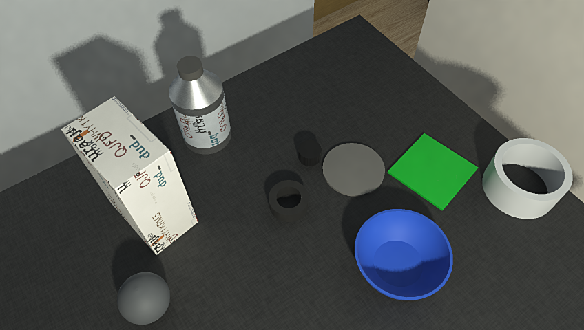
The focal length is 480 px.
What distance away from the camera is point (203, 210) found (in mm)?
623

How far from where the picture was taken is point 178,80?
58.8cm

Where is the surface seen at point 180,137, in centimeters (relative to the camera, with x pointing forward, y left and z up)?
(69.0, 16.1, 3.9)

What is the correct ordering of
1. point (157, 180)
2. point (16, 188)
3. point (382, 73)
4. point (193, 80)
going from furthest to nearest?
point (382, 73)
point (16, 188)
point (193, 80)
point (157, 180)

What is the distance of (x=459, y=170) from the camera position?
649mm

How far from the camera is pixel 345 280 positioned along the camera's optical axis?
56.9cm

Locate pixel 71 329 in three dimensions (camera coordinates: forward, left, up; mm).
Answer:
(541, 251, -188)

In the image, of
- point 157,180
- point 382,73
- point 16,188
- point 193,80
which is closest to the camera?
point 157,180

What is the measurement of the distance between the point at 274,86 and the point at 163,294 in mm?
365

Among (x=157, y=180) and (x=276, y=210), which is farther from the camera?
(x=276, y=210)

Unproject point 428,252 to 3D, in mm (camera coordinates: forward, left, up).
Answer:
(576, -166, -106)

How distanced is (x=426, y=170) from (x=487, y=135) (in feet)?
0.380

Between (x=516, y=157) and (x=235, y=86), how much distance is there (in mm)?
420

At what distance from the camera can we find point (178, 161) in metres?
0.667

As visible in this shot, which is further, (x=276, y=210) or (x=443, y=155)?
(x=443, y=155)

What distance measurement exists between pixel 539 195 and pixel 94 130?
517mm

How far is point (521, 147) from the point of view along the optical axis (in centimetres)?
62.5

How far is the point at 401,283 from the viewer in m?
0.562

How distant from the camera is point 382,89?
737 millimetres

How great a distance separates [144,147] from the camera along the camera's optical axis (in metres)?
0.482

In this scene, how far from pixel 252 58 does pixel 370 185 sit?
0.457 m

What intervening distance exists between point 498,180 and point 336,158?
0.210 m
